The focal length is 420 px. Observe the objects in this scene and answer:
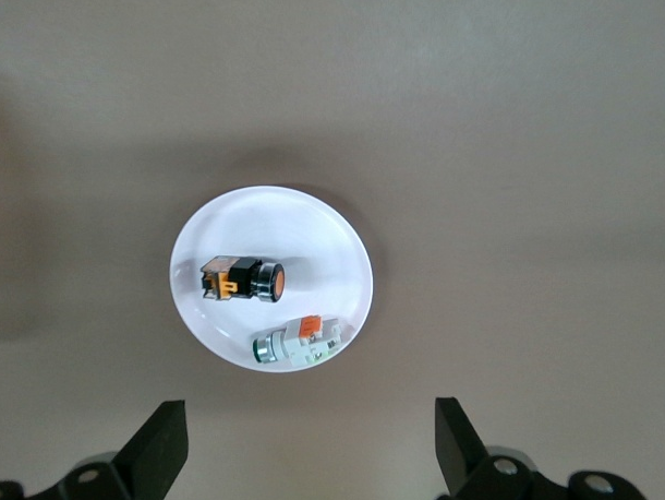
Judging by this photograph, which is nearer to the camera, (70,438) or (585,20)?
(585,20)

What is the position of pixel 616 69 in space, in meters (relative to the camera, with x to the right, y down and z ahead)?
(0.224, -0.142, 0.327)

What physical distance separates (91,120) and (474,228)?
13.59 inches

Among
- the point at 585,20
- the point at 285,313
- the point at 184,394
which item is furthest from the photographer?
the point at 184,394

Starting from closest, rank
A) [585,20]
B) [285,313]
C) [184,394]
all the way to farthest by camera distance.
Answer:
[585,20], [285,313], [184,394]

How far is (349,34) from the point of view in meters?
0.329

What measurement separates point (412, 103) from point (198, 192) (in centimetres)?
19.9

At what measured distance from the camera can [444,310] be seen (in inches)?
15.85

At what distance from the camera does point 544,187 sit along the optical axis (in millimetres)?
360

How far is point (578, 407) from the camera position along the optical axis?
432 millimetres

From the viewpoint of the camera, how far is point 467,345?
41.4 centimetres

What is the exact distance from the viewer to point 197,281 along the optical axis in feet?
1.303

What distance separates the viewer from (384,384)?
1.421 feet

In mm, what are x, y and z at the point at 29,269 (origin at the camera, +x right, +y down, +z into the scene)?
(-292, 18, 408)

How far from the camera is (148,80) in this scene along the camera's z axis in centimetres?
34.7

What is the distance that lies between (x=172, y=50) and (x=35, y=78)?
120 mm

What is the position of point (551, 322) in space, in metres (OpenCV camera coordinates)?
(0.211, 0.070, 0.402)

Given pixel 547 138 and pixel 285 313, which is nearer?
pixel 547 138

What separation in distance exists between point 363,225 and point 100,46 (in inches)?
10.24

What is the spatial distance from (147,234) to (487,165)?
0.310 meters

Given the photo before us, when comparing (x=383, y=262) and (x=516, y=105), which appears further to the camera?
(x=383, y=262)

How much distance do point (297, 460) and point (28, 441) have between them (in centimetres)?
30.6

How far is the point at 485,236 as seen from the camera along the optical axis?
1.235 ft
